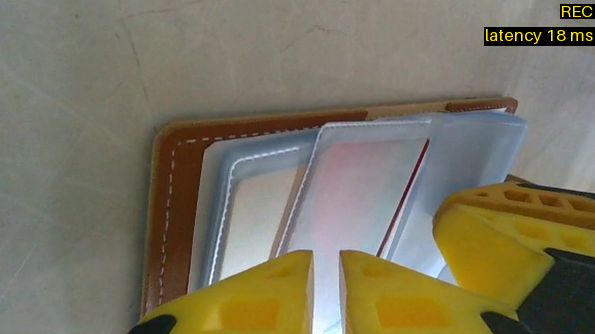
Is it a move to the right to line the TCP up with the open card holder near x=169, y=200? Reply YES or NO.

NO

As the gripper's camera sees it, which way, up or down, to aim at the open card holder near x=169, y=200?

up

